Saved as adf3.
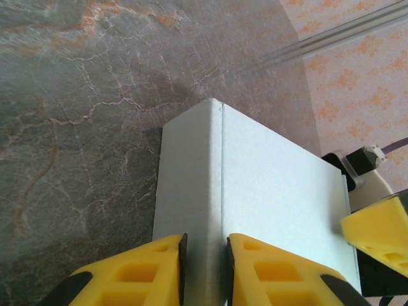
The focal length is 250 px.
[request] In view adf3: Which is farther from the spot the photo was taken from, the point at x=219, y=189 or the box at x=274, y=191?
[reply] the box at x=274, y=191
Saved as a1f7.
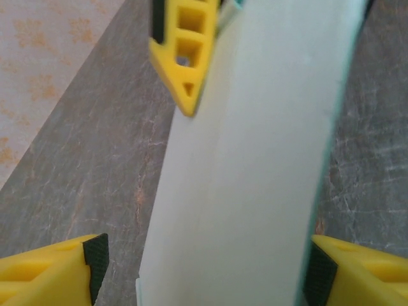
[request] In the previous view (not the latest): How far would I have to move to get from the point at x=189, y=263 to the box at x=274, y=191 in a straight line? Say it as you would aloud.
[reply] six centimetres
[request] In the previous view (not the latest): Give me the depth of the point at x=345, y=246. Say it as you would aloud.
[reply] seventeen centimetres
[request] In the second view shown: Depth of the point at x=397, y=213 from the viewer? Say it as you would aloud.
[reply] fourteen centimetres
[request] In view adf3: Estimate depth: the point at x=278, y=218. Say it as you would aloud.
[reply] twelve centimetres
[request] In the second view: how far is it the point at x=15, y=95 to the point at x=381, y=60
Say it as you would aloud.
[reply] fifty-four centimetres
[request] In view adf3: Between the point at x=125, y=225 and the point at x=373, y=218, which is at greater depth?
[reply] the point at x=373, y=218
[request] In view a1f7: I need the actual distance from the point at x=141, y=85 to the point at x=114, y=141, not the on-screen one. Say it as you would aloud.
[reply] nine centimetres
